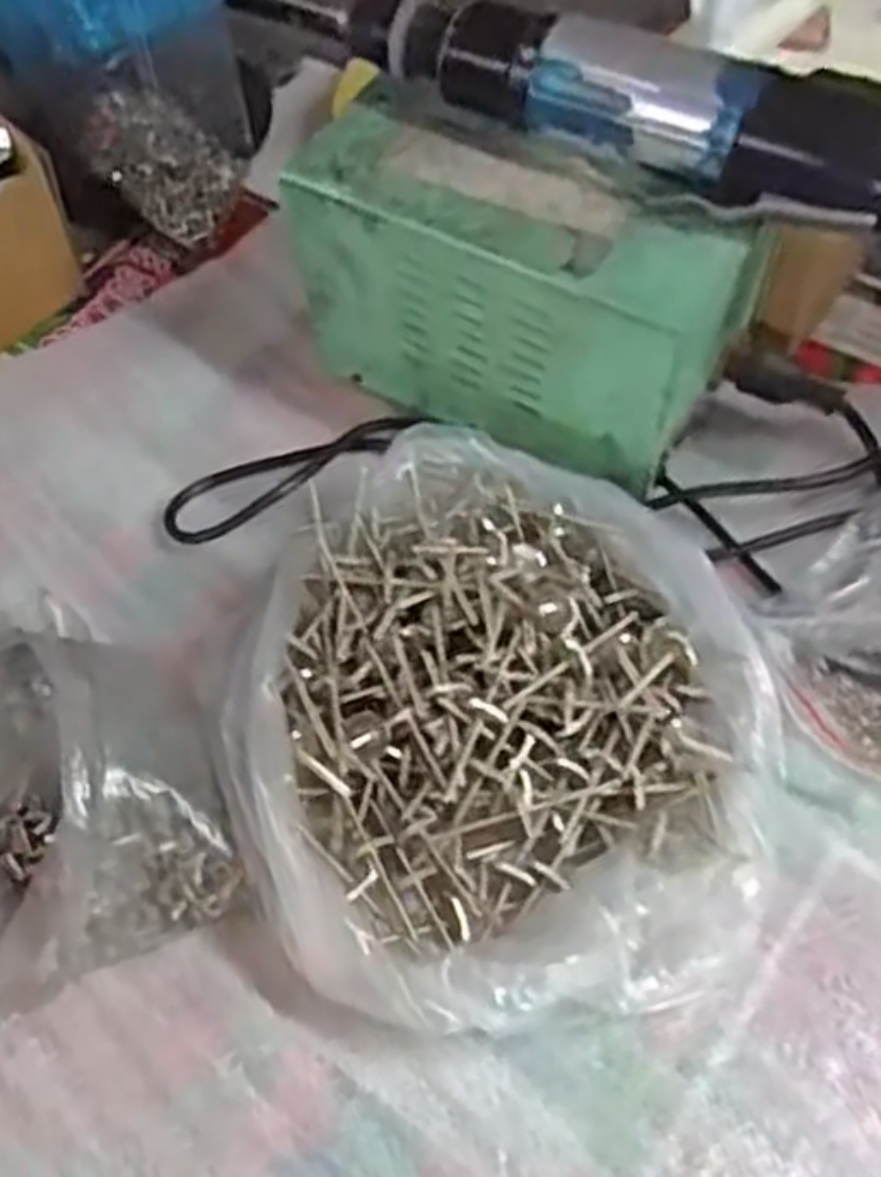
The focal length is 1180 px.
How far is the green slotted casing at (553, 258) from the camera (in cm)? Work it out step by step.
Edge pixels: (277, 184), (726, 354)
Real size: about 17.7 cm
Size in the image = sqrt((726 - 277)^2 + (354 - 184)^2) = 480 px
Distance = focal length * real size / size in the image = 1180 * 17.7 / 480 = 43.5 cm
